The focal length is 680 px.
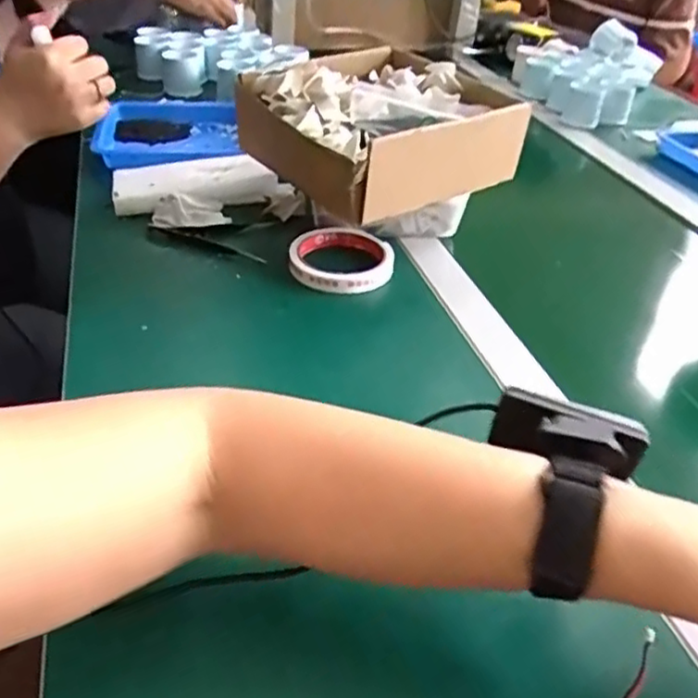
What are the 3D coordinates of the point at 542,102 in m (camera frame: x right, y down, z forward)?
(0.304, -0.389, 1.074)

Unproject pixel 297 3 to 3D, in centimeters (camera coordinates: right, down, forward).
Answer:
(-8.3, -56.0, 110.4)

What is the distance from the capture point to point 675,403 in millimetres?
1043

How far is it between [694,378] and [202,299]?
861 mm

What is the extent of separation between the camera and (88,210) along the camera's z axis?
26.50 inches

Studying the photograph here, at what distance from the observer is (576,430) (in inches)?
12.27

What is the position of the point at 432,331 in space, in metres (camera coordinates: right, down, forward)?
(0.073, -0.015, 0.598)

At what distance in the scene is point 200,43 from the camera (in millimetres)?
1006

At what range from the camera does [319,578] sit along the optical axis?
33.6 cm

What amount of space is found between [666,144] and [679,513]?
0.782 m

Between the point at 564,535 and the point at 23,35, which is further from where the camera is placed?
the point at 23,35

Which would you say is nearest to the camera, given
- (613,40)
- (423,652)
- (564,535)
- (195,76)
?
(564,535)

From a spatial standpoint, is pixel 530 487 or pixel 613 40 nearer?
pixel 530 487

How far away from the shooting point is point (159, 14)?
1111 millimetres

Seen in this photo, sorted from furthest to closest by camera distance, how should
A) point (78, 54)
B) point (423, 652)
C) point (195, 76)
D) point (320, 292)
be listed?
point (195, 76), point (78, 54), point (320, 292), point (423, 652)

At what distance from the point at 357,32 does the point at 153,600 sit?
3.543 feet

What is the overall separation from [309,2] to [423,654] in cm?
106.0

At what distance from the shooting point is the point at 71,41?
62.1 centimetres

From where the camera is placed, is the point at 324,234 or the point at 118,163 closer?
the point at 324,234

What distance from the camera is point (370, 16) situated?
3.845 ft

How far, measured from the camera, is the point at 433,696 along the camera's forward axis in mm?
306

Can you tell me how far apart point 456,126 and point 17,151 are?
0.405 metres

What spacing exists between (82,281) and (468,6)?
923mm
